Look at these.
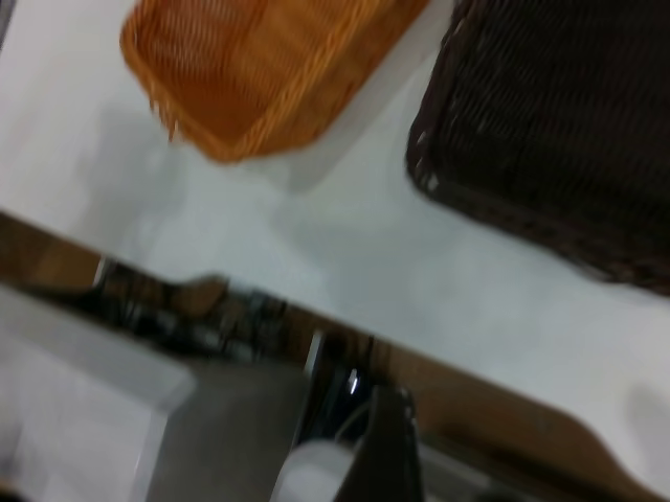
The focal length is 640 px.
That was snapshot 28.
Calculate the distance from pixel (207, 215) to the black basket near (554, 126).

0.316 meters.

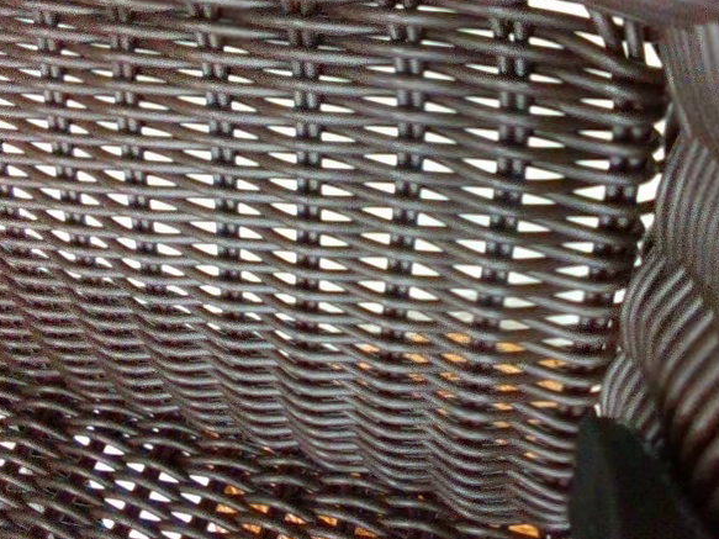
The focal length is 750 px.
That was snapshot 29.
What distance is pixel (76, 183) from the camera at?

0.225 meters.

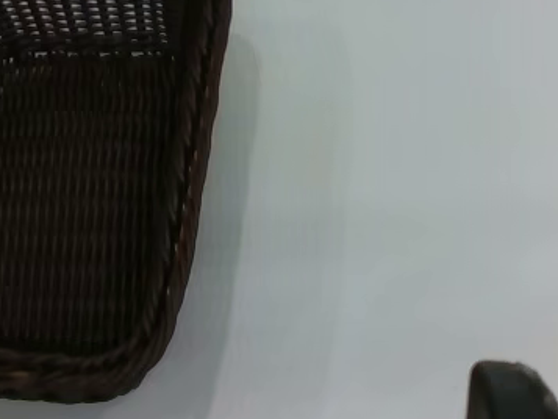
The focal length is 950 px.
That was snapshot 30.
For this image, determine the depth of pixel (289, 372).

0.499 meters.

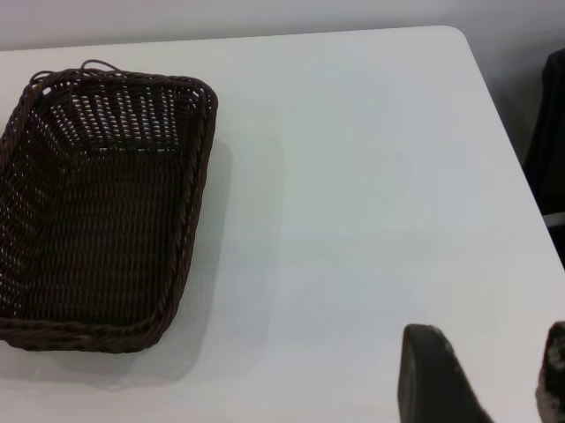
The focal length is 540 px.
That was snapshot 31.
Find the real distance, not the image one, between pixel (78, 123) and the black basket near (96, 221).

0.125 meters.

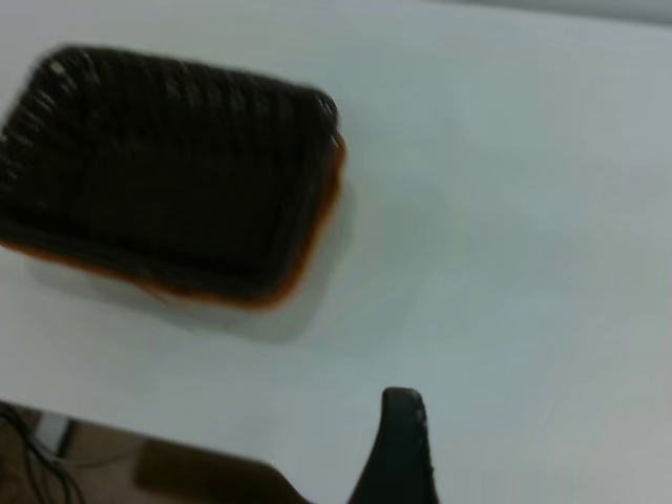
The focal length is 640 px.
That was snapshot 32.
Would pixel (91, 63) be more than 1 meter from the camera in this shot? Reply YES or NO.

NO.

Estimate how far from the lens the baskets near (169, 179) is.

0.654 meters.

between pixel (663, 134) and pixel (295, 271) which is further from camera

Pixel (663, 134).

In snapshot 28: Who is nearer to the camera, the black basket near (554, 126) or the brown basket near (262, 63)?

The black basket.

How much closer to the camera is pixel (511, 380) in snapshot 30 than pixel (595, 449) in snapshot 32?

0.410 meters.

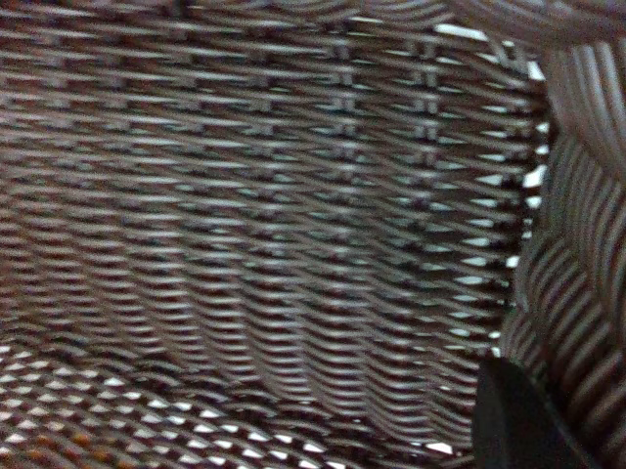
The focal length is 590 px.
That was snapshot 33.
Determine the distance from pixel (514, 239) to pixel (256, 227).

0.088 meters.

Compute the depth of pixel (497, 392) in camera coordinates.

0.108 meters.

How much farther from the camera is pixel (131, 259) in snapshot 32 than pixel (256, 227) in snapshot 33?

0.305 meters.

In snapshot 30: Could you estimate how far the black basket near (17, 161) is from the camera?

0.580 meters.

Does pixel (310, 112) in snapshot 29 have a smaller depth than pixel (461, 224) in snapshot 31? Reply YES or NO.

YES.

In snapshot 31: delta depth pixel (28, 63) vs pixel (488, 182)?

0.122 meters.

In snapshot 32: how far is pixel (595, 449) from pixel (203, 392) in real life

0.337 meters.

